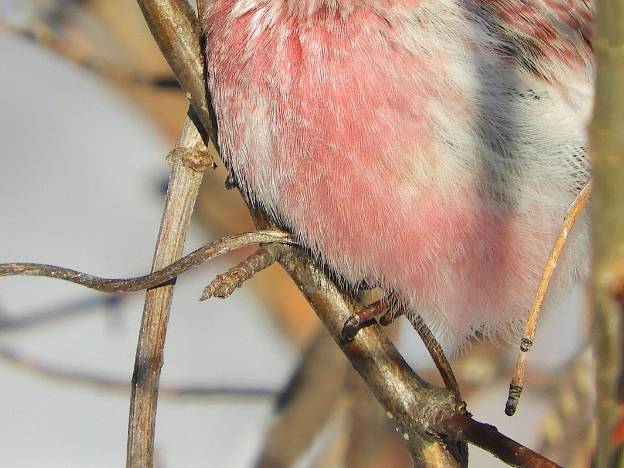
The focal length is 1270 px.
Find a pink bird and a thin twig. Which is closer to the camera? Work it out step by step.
Pink bird: at (404, 65), depth ≈ 18.3 cm
Thin twig: at (539, 299), depth ≈ 15.6 cm
Compare the depths: 15.6 < 18.3
Closer to the camera: thin twig
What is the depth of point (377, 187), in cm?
18.3
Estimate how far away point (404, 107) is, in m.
0.181
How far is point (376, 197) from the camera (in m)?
0.184
